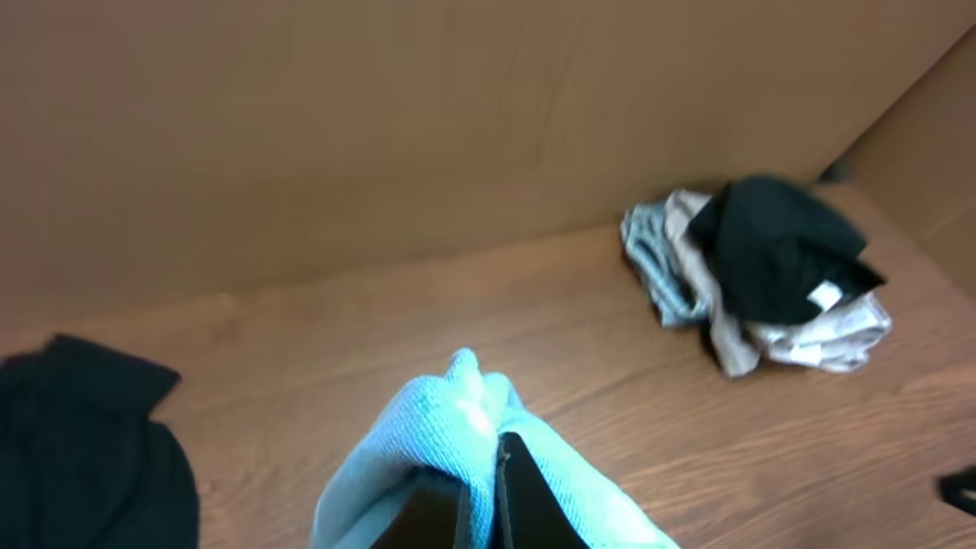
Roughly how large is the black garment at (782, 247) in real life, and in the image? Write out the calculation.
Real size ~ 19.4 cm
Opposite edges: (749, 179), (815, 314)
Size in the image = sqrt((815 - 749)**2 + (314 - 179)**2) = 150 px
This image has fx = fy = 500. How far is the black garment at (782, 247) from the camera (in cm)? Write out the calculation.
Distance = focal length * real size / size in the image = 500 * 19.4 / 150 = 64.7 cm
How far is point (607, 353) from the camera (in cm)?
67.8
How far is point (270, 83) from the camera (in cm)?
42.9
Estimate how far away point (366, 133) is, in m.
0.51
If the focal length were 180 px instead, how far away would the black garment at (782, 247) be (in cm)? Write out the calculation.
Distance = focal length * real size / size in the image = 180 * 19.4 / 150 = 23.3 cm
